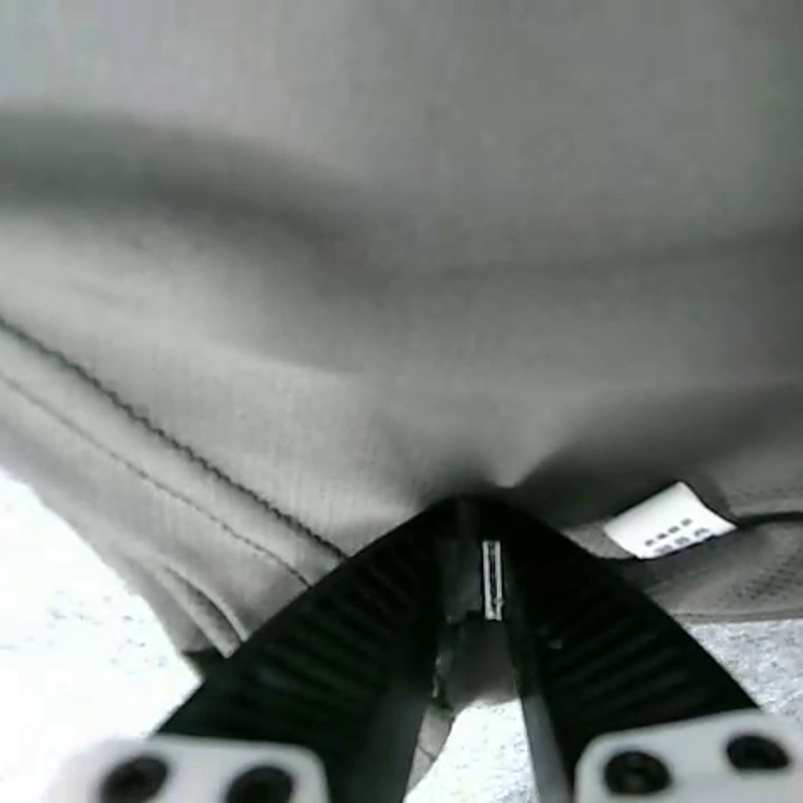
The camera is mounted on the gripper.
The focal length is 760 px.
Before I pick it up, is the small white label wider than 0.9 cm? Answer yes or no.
Yes

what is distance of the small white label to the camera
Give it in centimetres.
The depth of the small white label is 14.5 cm.

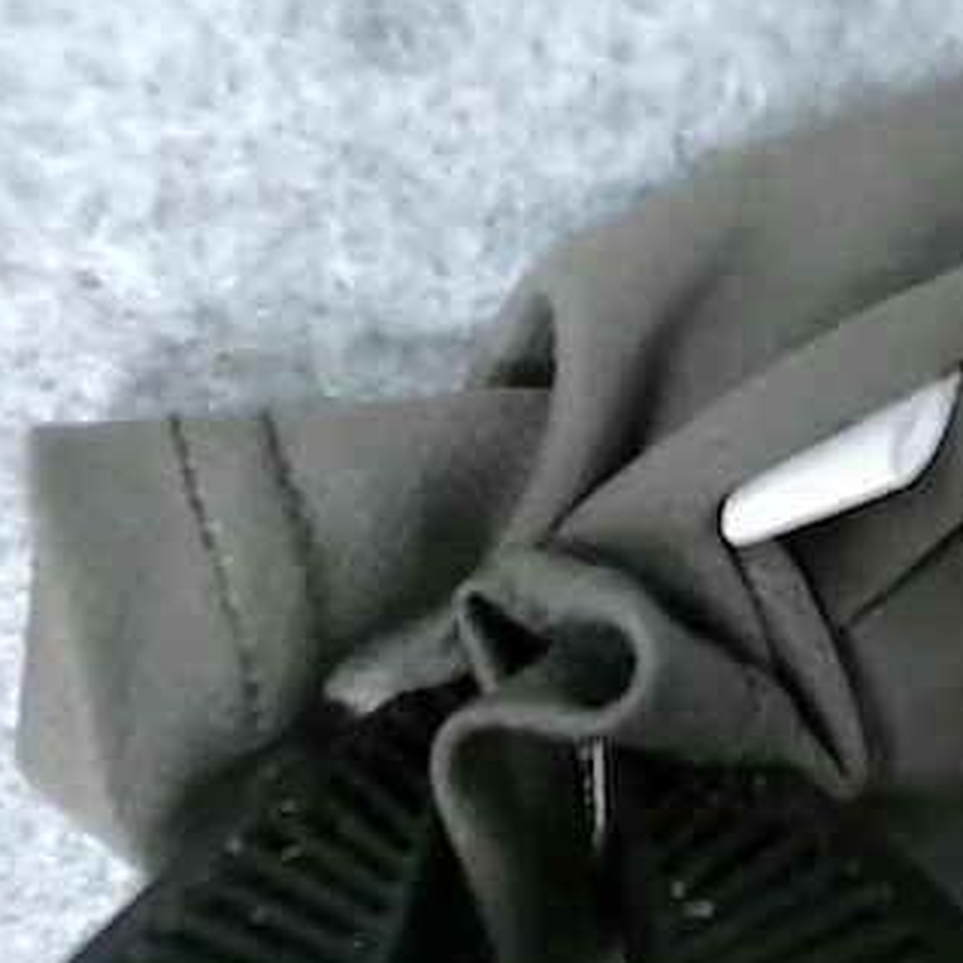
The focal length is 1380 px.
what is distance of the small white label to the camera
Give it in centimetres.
The depth of the small white label is 11.7 cm.

